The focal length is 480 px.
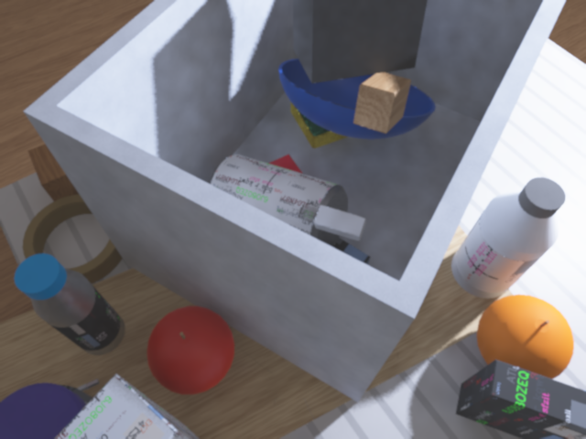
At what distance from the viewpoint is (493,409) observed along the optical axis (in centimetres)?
36.5

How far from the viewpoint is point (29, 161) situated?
142.0 cm

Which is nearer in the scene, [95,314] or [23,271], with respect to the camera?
[23,271]

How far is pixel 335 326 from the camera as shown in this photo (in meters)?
0.30

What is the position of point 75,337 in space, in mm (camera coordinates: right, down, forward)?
(-176, 95, 388)

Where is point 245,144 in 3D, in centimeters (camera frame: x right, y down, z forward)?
(-5.5, -8.7, 56.0)

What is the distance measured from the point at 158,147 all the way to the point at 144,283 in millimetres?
141

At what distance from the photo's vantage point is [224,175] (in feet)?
1.47

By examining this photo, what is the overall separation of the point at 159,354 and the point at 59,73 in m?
1.53

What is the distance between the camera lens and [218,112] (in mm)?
480

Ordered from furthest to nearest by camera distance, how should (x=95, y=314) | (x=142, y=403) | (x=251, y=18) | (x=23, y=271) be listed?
(x=251, y=18)
(x=95, y=314)
(x=23, y=271)
(x=142, y=403)

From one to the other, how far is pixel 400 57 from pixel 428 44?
0.528ft

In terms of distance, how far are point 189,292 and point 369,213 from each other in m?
0.21

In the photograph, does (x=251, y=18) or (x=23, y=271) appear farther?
(x=251, y=18)

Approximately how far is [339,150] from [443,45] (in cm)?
16.2

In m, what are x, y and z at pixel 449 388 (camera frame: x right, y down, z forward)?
(0.138, 0.150, 0.424)

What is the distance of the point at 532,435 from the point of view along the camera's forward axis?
385 mm

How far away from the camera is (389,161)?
549 mm

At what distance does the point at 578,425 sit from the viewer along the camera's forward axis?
331mm

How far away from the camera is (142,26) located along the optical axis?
0.34 metres

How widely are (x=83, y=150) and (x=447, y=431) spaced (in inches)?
14.16

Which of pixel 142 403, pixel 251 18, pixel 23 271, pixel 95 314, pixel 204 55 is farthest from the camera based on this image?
pixel 251 18

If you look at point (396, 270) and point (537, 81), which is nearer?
point (396, 270)
